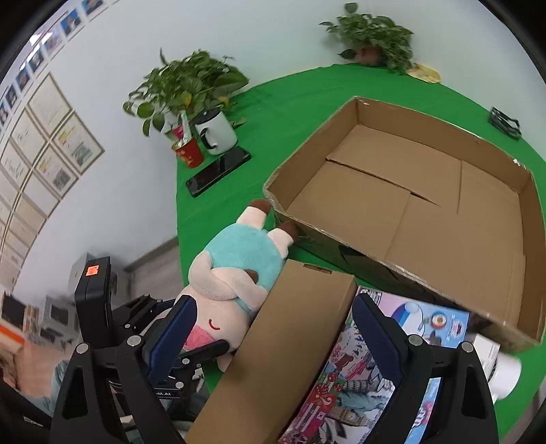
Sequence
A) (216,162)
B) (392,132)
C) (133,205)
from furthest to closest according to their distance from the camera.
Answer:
(133,205) → (216,162) → (392,132)

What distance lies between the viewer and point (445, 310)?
0.14m

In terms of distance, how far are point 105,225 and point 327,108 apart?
1.46 m

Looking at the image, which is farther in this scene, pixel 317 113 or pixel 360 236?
pixel 317 113

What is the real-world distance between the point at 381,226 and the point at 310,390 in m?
0.24

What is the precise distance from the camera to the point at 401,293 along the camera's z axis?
205mm

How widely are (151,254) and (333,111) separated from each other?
60.31 inches

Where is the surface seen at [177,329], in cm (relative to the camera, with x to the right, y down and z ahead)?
(-4.4, 4.1, 8.1)

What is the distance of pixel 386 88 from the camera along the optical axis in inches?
22.45

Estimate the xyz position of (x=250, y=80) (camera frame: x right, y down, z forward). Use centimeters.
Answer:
(-11.5, -75.4, 79.6)

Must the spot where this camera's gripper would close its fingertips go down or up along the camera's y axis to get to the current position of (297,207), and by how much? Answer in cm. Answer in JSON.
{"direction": "up", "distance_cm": 8.6}

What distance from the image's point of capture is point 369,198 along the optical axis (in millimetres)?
316

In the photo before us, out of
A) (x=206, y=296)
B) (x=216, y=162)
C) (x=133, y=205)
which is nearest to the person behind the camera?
(x=206, y=296)

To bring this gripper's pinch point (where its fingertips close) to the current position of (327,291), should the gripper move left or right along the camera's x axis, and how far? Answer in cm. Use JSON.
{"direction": "right", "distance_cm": 5.0}

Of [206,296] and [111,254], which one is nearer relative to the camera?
[206,296]

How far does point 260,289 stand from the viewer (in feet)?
0.70

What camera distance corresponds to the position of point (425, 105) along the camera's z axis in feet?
1.52

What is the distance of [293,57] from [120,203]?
1.29m

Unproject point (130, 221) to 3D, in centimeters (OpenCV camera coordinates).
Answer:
(-96.2, -10.9, 116.9)

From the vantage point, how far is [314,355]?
0.17 m

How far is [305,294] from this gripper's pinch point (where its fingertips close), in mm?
80

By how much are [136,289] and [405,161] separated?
176.2cm

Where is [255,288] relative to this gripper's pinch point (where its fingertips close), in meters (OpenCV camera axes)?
(-0.020, 0.015, 0.081)

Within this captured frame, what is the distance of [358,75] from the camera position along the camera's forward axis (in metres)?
0.69

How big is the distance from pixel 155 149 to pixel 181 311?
45.00 inches

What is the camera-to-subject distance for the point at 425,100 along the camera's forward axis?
1.588 ft
